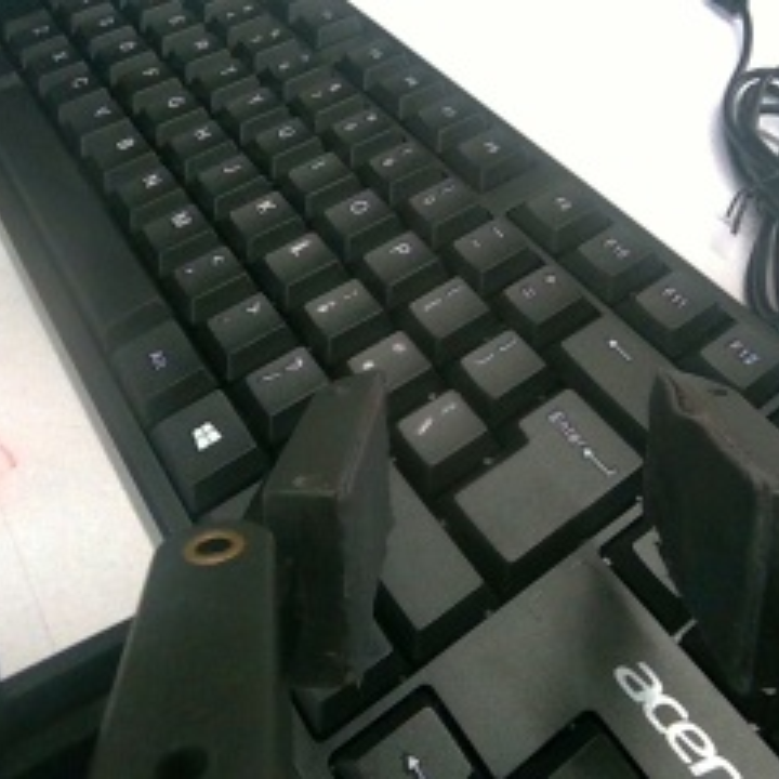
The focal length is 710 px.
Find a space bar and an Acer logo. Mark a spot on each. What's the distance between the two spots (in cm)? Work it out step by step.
Space bar: pixel (111, 284), depth ≈ 16.4 cm
Acer logo: pixel (667, 712), depth ≈ 11.2 cm
Difference in the image plane ≈ 13.7 cm
Depth difference = 16.4 - 11.2 = 5.2 cm
Straight-line distance = √(difference in the image plane² + depth difference²) = √(13.7² + 5.2²) = 14.7 cm
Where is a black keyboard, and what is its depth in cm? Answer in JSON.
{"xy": [293, 225], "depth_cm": 17.2}
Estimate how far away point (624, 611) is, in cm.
12.1
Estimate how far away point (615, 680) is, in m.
0.12
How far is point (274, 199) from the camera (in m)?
0.18
